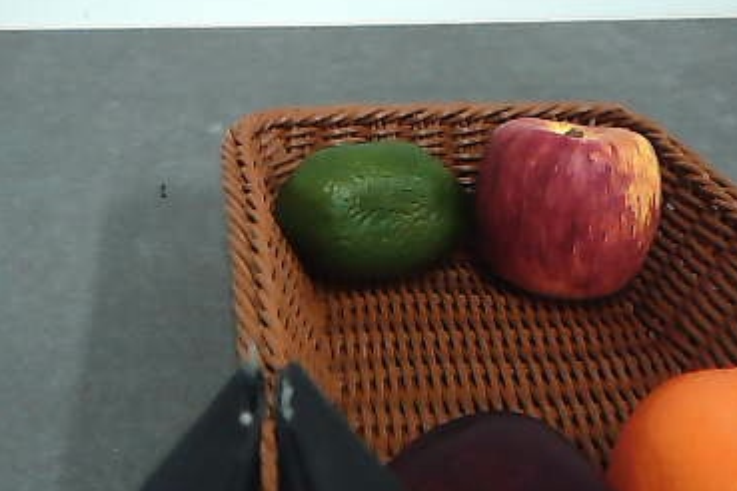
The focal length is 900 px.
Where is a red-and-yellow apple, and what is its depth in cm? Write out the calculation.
Position in the image: (568, 192)
Edge pixels: (477, 199), (658, 220)
Size in the image = √((658 − 477)² + (220 − 199)²) = 182 px
Real size ≈ 6.8 cm
Distance from the camera = focal length × real size / size in the image = 900 × 6.8 / 182 = 33.6 cm
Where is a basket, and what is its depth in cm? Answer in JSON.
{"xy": [440, 346], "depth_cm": 34.7}
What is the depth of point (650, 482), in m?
0.228
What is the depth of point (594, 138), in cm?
35.1
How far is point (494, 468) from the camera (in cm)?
21.3
